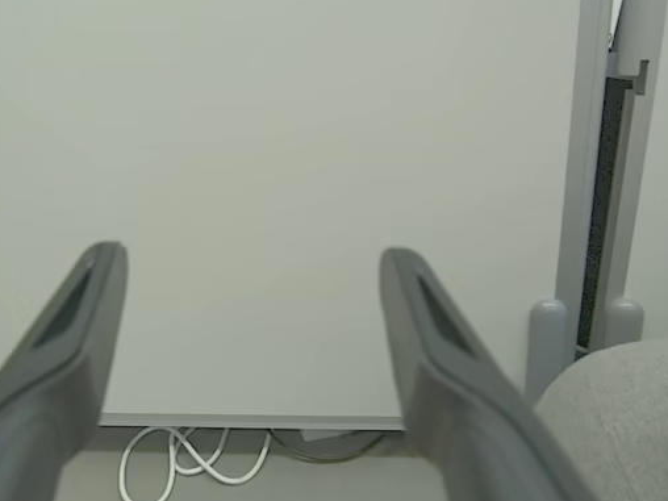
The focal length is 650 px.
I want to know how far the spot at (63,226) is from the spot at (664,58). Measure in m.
~0.671 metres
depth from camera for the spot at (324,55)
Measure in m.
~0.661 metres
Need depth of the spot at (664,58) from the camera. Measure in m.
~0.660 metres
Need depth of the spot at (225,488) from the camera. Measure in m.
~0.834 metres
